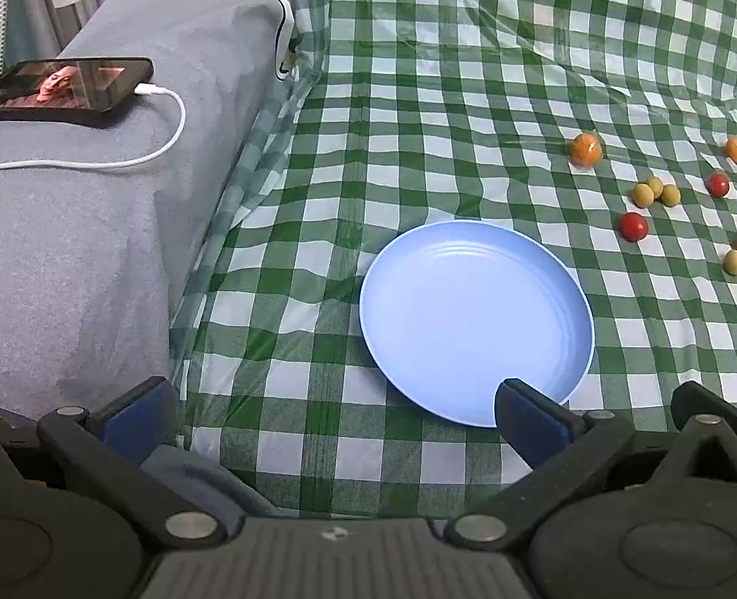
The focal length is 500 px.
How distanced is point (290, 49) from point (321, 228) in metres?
0.282

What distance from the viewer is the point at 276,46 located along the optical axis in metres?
0.515

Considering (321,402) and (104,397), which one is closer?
(104,397)

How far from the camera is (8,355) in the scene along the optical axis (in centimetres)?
20.8

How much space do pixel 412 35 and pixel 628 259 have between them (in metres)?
0.410

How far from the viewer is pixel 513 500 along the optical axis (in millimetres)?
68

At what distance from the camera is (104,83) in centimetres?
29.5

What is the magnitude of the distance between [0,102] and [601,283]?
1.800 ft

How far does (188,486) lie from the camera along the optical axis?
27.2cm

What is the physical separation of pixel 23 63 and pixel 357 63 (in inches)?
16.88

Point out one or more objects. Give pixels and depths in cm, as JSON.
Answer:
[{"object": "green checked cloth", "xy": [483, 40], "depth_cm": 60.2}, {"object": "grey covered ledge", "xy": [87, 191], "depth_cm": 26.7}, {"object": "phone", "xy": [61, 92], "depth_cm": 28.8}, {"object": "pale blue plate", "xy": [405, 278], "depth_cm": 41.2}]

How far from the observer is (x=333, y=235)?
0.431 metres

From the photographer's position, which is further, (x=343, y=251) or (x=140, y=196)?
(x=343, y=251)

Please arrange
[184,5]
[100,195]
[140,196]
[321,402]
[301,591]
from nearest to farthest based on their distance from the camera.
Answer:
[301,591] < [100,195] < [140,196] < [321,402] < [184,5]

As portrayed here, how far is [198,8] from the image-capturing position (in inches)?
15.77

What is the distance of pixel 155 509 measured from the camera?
0.062m

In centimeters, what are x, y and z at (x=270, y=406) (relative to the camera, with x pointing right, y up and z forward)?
(-7.1, -7.9, 34.8)

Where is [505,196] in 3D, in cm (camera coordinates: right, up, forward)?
(14.3, 10.5, 49.1)
